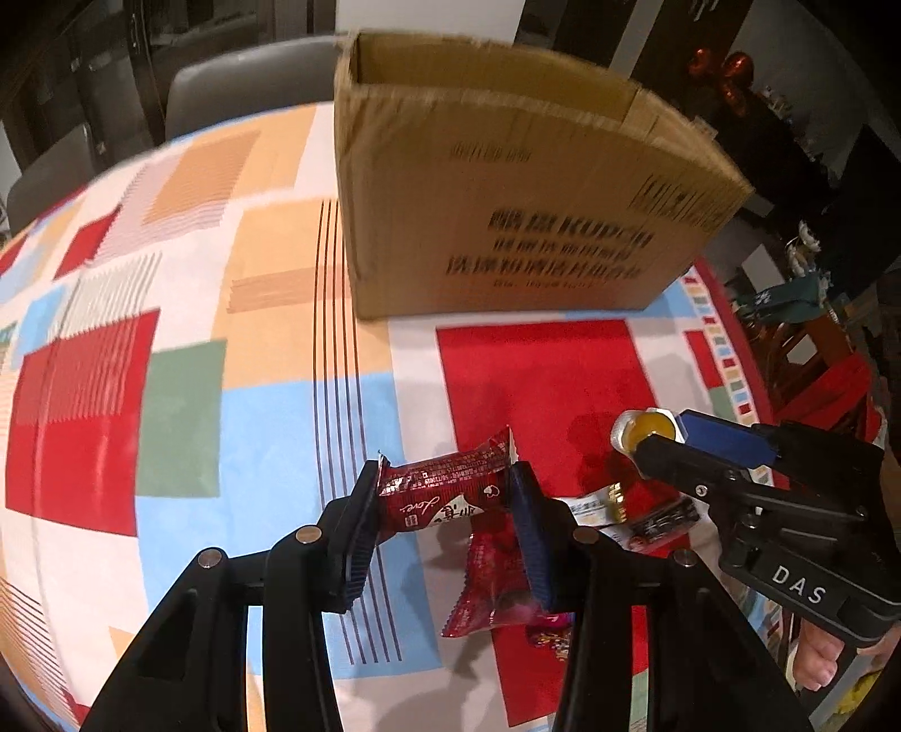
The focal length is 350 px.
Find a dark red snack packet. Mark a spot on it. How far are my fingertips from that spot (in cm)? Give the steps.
Where the fingertips would meet: at (445, 473), depth ≈ 13.1 cm
Dark red snack packet: at (442, 489), depth ≈ 10.7 cm
Ahead = object depth − fingertip depth = 10.7 − 13.1 = -2.4 cm
Right of the fingertips ≈ -0.1 cm
Down from the fingertips ≈ -0.1 cm
Distance = √(ahead² + right² + down²) = √((-2.4)² + (-0.1)² + (-0.1)²) = 2.4 cm
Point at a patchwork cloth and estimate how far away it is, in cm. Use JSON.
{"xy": [195, 387], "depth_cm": 18.6}
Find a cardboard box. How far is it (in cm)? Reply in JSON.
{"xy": [502, 176], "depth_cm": 12.5}
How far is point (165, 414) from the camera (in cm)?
17.5
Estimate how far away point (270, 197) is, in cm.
26.3
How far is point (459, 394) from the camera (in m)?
0.21
